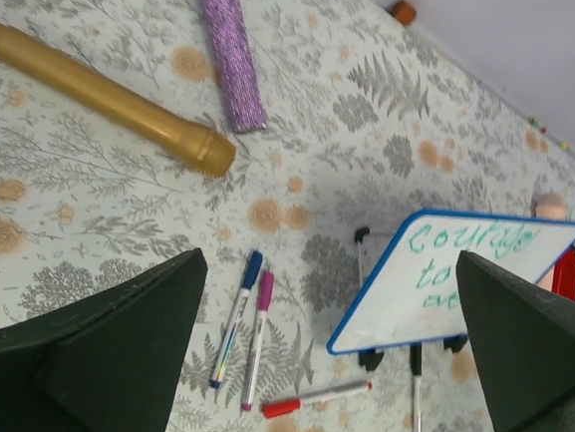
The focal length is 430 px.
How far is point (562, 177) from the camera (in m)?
0.858
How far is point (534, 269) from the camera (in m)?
0.552
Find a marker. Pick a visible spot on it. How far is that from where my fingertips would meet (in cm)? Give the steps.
Where the fingertips would meet: at (328, 261), depth ≈ 14.9 cm
Marker: at (254, 261), depth ≈ 45.8 cm
Ahead = object depth − fingertip depth = 45.8 − 14.9 = 30.9 cm
Right of the fingertips ≈ -8.4 cm
Down from the fingertips ≈ 4.0 cm
Straight-line distance = √(ahead² + right² + down²) = √(30.9² + (-8.4)² + 4.0²) = 32.3 cm
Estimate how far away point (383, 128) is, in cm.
60.5
